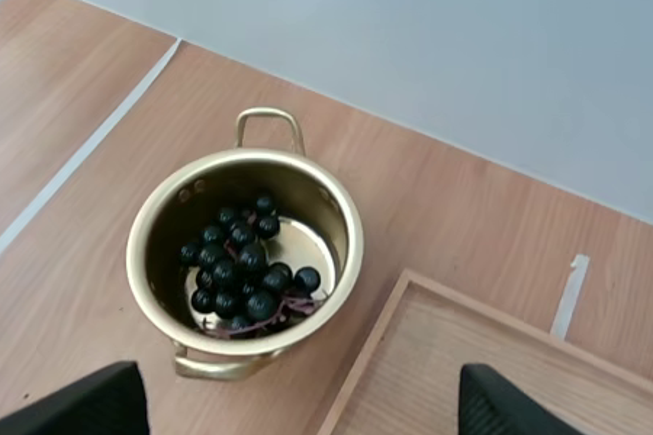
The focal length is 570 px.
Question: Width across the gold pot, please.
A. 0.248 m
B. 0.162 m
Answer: B. 0.162 m

